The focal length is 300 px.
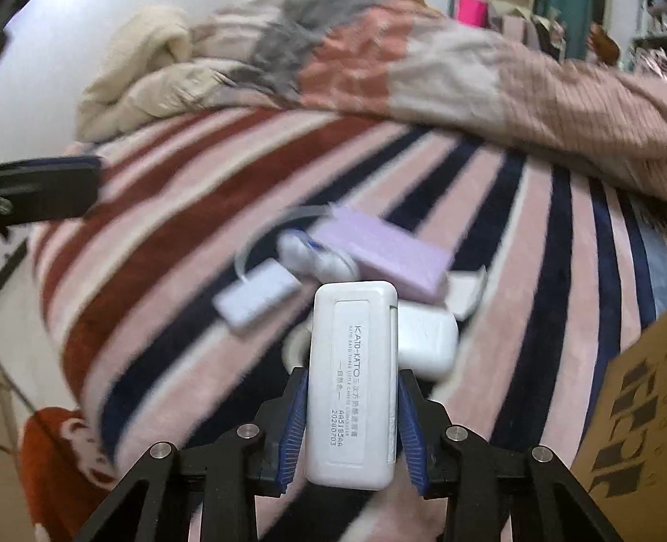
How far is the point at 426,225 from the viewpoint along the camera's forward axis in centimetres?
23.2

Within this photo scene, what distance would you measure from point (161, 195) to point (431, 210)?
0.933 ft

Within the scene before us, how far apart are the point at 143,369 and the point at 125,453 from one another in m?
0.059

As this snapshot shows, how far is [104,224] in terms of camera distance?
26.6cm

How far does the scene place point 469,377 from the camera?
0.149m

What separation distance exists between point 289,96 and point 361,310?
450mm

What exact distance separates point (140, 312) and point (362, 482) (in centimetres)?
19.1

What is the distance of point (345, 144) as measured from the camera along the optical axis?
330 mm

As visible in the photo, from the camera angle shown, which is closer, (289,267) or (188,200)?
(289,267)

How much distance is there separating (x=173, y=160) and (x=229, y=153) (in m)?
0.087

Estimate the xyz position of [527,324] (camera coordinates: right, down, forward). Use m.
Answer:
(0.132, 0.033, 0.167)

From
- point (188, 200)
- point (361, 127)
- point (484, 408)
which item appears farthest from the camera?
point (361, 127)

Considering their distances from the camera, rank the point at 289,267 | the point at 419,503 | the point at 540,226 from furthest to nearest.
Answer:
the point at 540,226 > the point at 289,267 > the point at 419,503

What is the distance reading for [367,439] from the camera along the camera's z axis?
0.086 metres

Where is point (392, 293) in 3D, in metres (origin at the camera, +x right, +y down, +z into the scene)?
(0.023, 0.009, 0.111)

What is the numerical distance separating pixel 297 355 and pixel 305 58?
1.566 ft

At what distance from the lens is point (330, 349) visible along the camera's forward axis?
104 millimetres

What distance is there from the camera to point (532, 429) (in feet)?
0.401

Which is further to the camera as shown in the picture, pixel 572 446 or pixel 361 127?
pixel 361 127

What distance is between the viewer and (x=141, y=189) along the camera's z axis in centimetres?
30.3

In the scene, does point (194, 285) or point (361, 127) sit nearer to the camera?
point (194, 285)

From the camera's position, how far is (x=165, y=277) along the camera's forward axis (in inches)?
8.09

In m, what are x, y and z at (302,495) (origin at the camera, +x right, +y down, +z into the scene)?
(-0.017, 0.109, 0.113)
